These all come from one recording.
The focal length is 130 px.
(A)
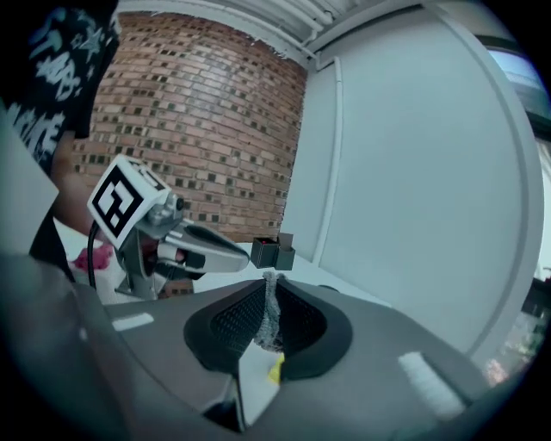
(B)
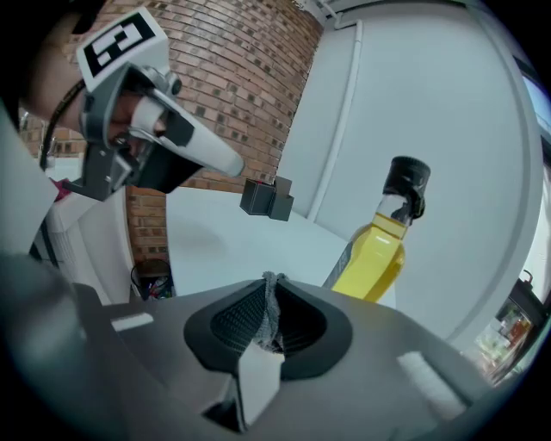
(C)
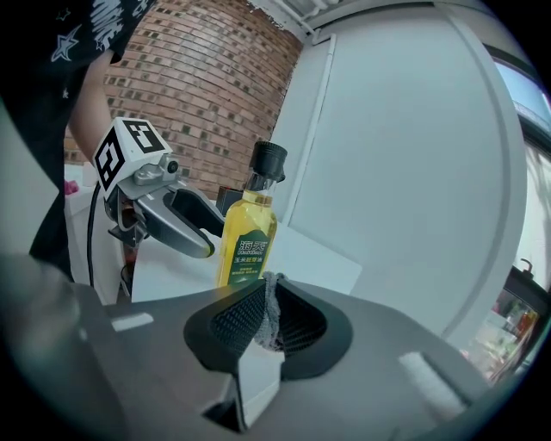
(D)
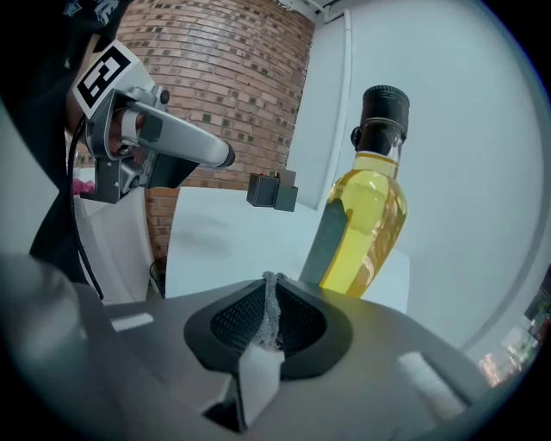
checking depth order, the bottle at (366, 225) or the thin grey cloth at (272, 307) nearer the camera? the bottle
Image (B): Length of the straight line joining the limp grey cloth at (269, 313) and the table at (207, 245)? 7.3 inches
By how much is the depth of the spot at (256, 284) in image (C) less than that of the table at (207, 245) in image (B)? 5.3 inches
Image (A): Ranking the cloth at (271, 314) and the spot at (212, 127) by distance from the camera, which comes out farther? the spot at (212, 127)
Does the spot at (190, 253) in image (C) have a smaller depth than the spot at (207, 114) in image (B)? yes
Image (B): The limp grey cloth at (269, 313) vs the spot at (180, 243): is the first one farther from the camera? no
